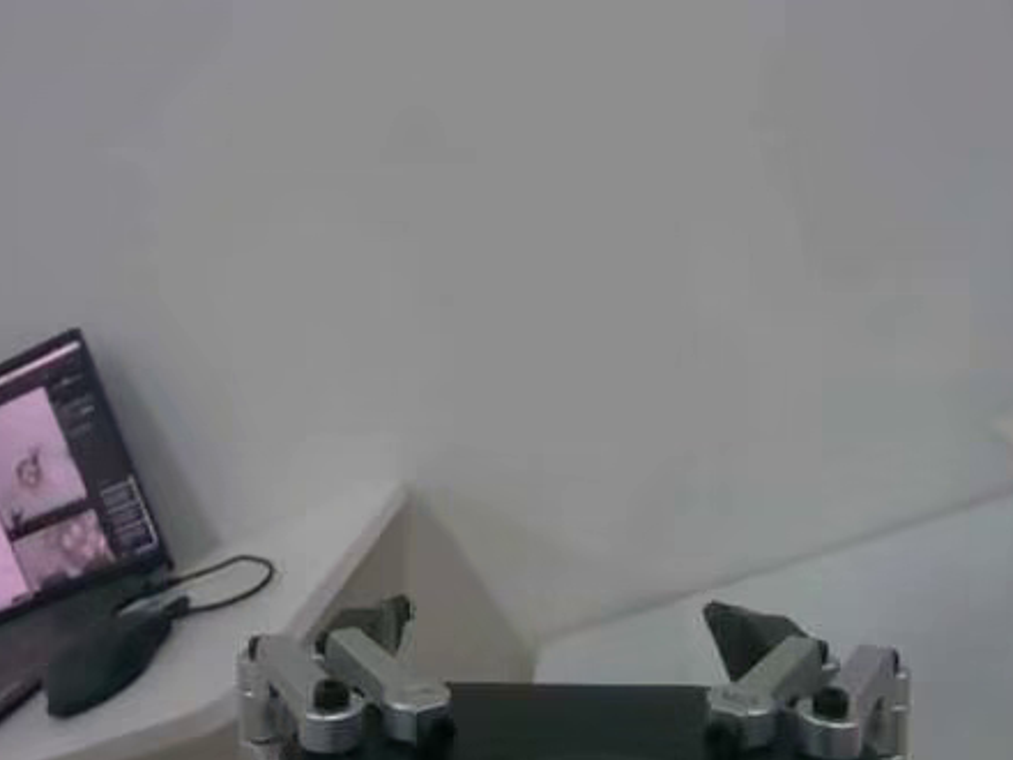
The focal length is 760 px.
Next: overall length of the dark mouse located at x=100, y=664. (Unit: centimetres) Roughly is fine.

~10 centimetres.

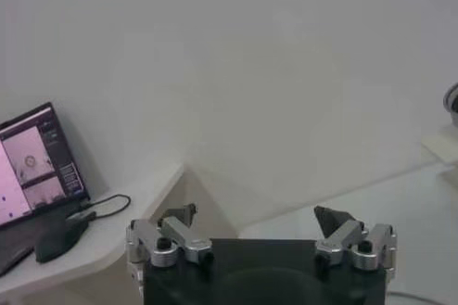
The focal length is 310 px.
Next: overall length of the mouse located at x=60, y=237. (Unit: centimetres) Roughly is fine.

~11 centimetres.

